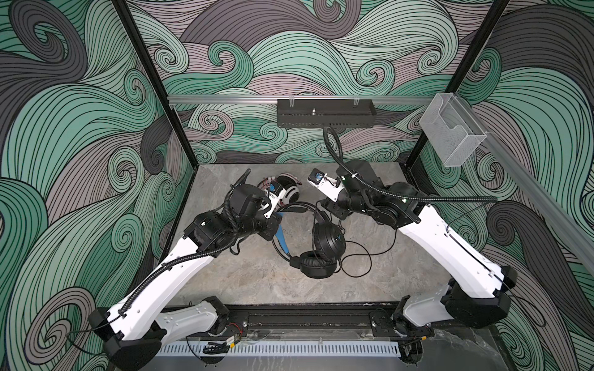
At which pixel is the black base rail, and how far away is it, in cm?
(370, 320), 75.2 cm
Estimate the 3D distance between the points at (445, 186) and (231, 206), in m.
0.977
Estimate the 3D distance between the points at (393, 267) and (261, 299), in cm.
52.2
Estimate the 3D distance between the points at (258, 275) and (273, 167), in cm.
58.7
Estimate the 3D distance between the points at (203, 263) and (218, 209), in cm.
11.7
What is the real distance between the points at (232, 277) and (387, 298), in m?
0.575
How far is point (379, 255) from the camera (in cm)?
90.5
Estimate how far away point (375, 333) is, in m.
0.731
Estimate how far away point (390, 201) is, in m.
0.418
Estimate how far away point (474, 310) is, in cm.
41.2
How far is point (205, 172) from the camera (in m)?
1.220
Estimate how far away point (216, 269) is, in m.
0.877
